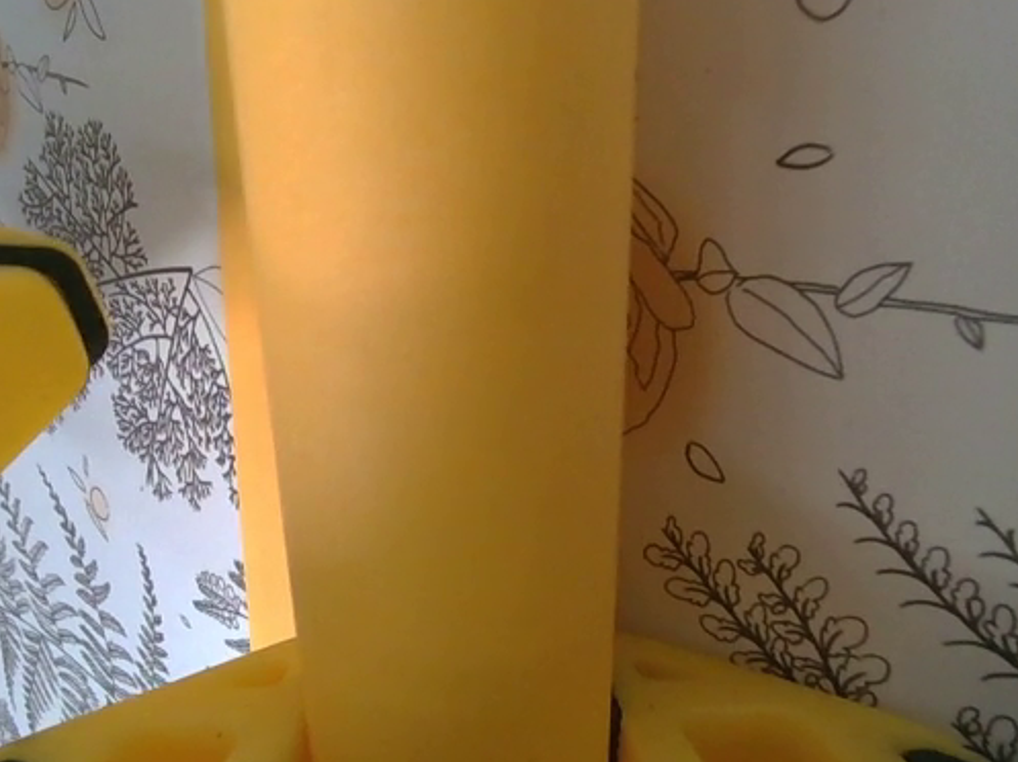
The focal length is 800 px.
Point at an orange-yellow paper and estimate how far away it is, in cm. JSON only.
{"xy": [431, 25], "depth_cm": 4.2}
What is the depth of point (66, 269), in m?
0.103
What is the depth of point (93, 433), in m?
0.164
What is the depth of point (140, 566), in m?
0.162
